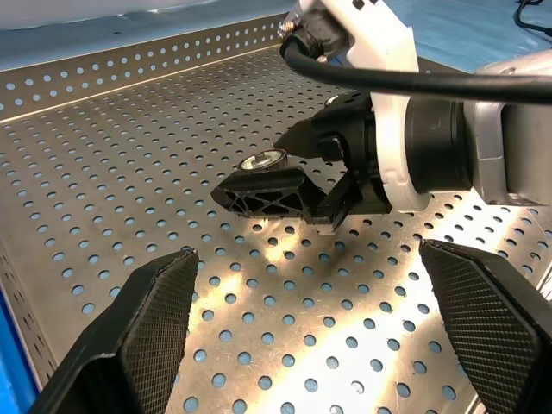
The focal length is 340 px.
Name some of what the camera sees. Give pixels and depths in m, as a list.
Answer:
- perforated steel tray (130, 172): 0.284 m
- metal roller (263, 160): 0.233 m

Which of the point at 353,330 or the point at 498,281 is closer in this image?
the point at 498,281

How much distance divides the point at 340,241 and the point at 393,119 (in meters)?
0.118

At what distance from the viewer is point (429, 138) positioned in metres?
0.139

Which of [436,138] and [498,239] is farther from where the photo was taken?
[498,239]

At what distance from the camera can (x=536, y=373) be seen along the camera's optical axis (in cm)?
6.1

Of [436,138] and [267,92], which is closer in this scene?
[436,138]

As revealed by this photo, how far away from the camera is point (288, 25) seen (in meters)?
0.145

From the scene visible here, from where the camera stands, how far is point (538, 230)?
0.258 metres

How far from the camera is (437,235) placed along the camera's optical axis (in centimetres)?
25.1

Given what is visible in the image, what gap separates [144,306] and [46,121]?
1.106 ft

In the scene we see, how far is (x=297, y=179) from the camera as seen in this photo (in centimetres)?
17.5

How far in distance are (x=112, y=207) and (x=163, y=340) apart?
8.29 inches

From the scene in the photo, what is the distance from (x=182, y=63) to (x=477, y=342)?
1.395ft

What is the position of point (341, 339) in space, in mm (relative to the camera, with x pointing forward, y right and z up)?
(198, 37, -75)

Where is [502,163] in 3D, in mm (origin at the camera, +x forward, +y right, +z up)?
(122, 81, 17)

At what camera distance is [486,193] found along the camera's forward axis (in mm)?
132

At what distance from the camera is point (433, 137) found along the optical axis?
0.452 ft
